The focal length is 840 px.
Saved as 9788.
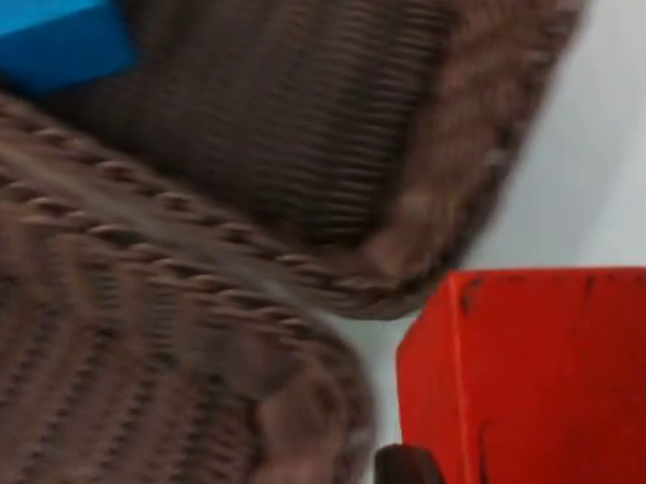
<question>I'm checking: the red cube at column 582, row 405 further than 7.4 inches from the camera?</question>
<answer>No.</answer>
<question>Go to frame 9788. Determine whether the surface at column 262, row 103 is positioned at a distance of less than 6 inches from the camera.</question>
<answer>No.</answer>
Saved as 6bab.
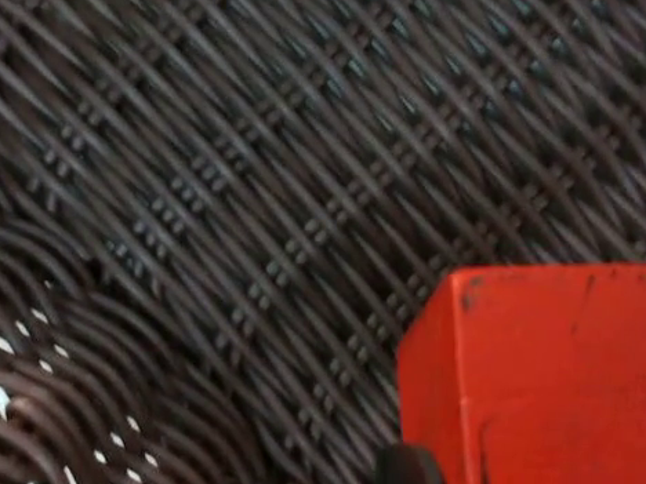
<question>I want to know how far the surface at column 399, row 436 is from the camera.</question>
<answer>6.3 inches.</answer>
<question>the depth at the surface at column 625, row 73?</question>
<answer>6.5 inches.</answer>
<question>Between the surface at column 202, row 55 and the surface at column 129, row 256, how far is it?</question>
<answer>1.6 inches.</answer>
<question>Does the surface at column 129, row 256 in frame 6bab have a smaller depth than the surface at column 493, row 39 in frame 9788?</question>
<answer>Yes.</answer>
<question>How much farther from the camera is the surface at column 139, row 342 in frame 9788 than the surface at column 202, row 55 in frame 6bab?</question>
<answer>6.2 inches.</answer>
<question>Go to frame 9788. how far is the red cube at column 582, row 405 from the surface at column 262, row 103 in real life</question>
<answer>10.8 inches.</answer>
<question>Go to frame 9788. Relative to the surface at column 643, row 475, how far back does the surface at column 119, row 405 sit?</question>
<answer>8.8 inches.</answer>
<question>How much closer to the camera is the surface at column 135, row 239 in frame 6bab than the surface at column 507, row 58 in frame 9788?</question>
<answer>6.2 inches.</answer>
